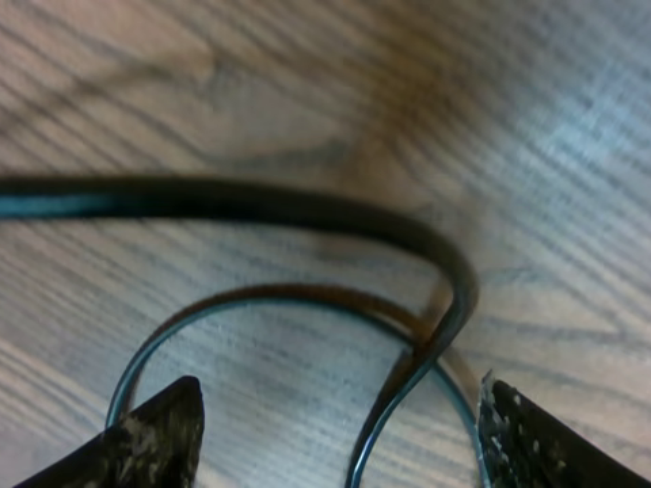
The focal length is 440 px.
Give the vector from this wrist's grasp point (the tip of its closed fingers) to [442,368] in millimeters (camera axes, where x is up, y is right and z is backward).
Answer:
(-4, 33, -39)

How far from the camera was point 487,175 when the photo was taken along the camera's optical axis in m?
0.12

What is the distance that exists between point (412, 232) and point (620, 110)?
60 millimetres

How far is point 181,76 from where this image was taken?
0.397ft

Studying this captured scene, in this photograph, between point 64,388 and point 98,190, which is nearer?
point 98,190

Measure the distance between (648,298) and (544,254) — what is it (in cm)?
3.3

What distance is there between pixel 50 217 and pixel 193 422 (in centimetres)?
8.7

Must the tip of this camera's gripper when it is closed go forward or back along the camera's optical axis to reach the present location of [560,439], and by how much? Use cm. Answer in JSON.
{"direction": "back", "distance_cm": 3.0}

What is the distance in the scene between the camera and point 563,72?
10.6cm

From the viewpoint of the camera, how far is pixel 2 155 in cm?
13.7

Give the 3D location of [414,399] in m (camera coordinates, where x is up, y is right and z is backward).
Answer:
(-0.050, 0.029, -0.139)

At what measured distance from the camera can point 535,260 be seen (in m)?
0.12

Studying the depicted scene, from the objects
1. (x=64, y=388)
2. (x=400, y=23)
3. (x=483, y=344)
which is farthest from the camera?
(x=64, y=388)

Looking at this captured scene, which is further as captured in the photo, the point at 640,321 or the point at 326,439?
the point at 326,439

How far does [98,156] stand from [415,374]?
0.11 metres

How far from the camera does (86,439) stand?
16.7 cm

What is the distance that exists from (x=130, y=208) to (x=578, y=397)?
0.485 feet

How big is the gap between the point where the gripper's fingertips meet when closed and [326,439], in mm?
64

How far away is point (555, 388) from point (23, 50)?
183 mm

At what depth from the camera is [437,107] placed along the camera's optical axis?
11.3 cm

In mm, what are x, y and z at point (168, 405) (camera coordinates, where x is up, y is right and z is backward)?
(-30, -28, -81)

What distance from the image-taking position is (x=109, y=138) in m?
0.13

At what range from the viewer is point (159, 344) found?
0.486 feet

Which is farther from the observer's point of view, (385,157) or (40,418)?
(40,418)

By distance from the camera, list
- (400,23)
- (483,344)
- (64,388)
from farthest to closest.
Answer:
1. (64,388)
2. (483,344)
3. (400,23)

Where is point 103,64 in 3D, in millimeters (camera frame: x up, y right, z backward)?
(50, -61, -123)

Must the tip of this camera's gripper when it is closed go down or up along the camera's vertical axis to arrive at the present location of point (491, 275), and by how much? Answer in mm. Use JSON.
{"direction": "up", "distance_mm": 25}
